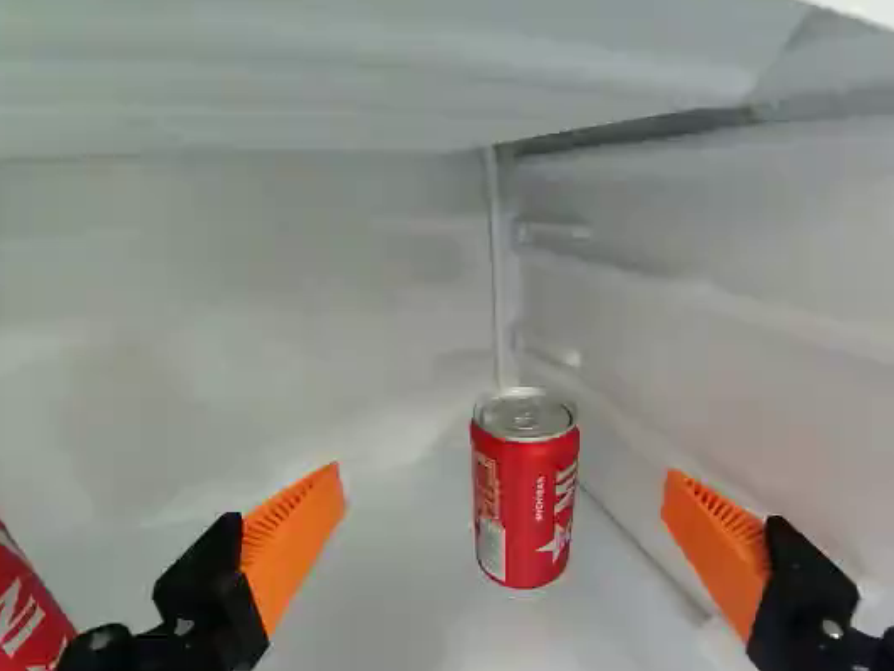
The red can at (523, 430) width? No need to be exact. 2 inches
Can you tell how far the red can at (523, 430) is from the camera? No need to be exact. 8 inches
Okay, and how long is the red can at (523, 430)? No need to be exact. 4 inches
How far back from the lens is the fridge at (279, 210)? No need to be exact. 10 inches
